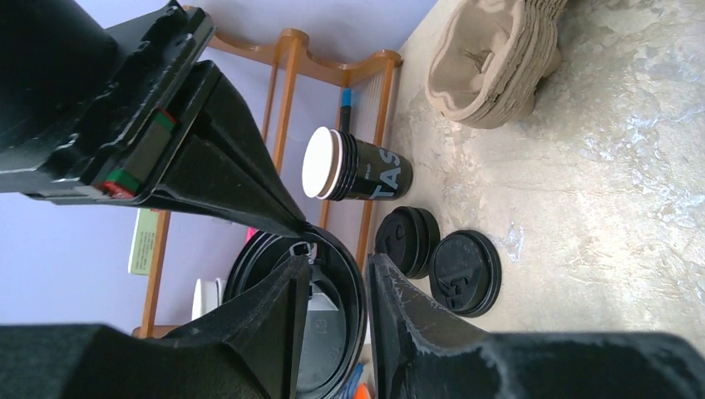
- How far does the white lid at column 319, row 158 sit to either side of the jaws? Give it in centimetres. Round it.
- 4cm to the left.
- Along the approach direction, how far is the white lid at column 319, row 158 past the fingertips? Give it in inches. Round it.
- 10in along the approach axis.
